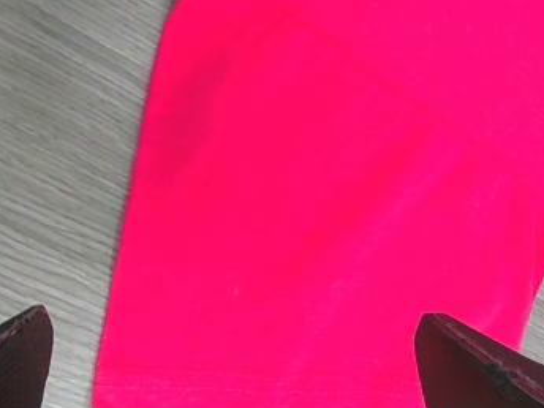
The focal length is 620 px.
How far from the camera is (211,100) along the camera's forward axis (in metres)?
0.230

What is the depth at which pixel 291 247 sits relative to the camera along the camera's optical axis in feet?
0.815

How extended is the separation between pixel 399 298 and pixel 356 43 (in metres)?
0.107

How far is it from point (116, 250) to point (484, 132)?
6.33 inches

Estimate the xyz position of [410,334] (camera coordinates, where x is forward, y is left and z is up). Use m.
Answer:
(0.273, -0.061, -0.058)

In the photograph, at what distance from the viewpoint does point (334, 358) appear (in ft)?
0.861

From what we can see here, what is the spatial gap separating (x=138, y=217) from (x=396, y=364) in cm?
13.2

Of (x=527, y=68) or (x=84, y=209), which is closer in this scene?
(x=84, y=209)

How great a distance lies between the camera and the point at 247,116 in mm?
235

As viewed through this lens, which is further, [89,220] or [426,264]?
[426,264]

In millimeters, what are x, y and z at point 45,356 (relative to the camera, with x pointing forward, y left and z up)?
(143, 54, -36)

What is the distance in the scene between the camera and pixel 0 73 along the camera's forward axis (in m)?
0.207

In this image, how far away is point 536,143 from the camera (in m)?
0.279

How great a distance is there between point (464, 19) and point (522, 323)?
0.464 ft

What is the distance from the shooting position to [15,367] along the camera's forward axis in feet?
0.402

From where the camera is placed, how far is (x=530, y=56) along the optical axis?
10.62 inches

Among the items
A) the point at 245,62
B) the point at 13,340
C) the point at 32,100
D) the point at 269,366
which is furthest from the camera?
the point at 269,366

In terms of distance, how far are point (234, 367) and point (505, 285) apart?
13.1 centimetres

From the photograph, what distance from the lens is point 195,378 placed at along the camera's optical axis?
244 millimetres

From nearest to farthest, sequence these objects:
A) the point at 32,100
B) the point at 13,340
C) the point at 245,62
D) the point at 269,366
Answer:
the point at 13,340
the point at 32,100
the point at 245,62
the point at 269,366

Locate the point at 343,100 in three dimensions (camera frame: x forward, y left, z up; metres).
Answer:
(0.246, -0.028, 0.040)

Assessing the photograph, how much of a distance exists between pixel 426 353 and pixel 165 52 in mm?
139
